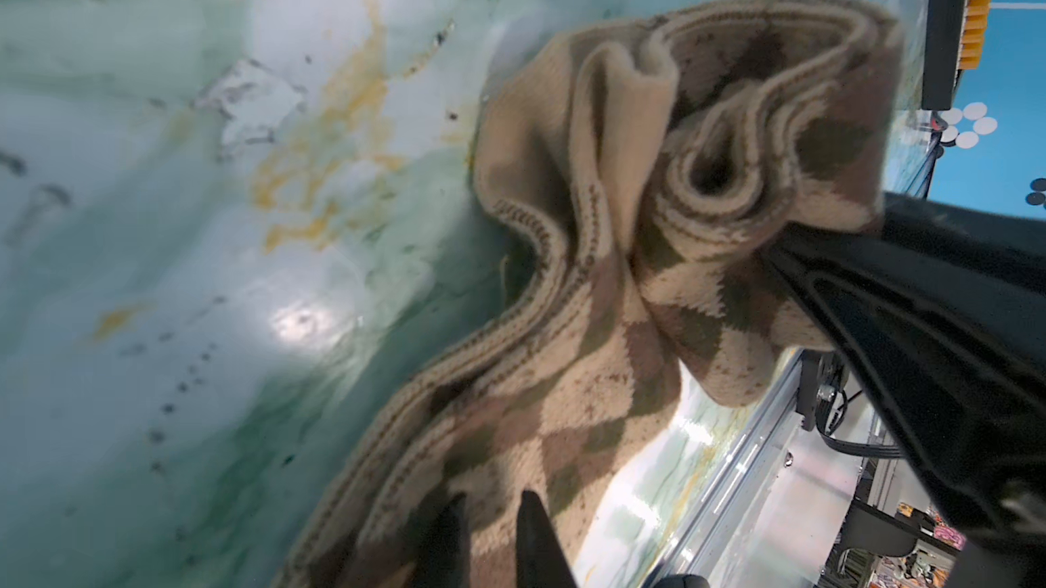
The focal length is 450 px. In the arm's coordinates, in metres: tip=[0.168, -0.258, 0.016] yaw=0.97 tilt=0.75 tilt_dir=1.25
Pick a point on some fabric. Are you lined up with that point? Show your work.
Fabric: pixel (685, 129)
Where the gripper would land if it went straight down: (484, 515)
Gap right in the image ~ 0.039 m
Gap up in the image ~ 0.072 m
Image right, in the arm's axes = (cos(yaw), sin(yaw)) = (cos(0.97), sin(0.97)) = (0.565, 0.825)
Image up, in the arm's axes = (-sin(yaw), cos(yaw)) = (-0.825, 0.565)
Move = gap right * image right + gap up * image up = 0.039 * (0.565, 0.825) + 0.072 * (-0.825, 0.565) = (-0.037, 0.073) m
Goal = tip + move = (0.168, -0.258) + (-0.037, 0.073) = (0.131, -0.185) m
Distance to move = sqrt((-0.037)**2 + 0.073**2) = 0.082 m
Lined up (within 0.02 m)? 0.082 >= 0.02, so no
